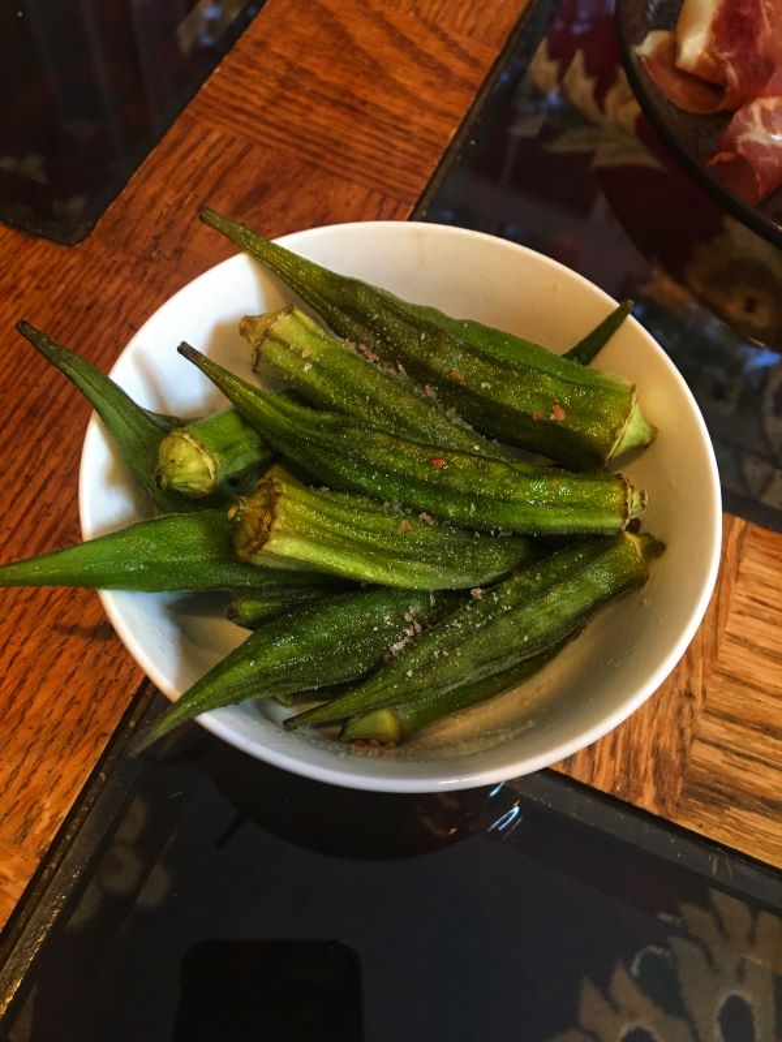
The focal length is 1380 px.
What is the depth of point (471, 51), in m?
0.44
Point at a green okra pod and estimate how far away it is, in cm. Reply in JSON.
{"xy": [429, 469], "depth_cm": 31.3}
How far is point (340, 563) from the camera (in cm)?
30.3
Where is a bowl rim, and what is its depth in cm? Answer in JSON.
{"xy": [448, 767], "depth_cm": 28.7}
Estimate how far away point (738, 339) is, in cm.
40.5
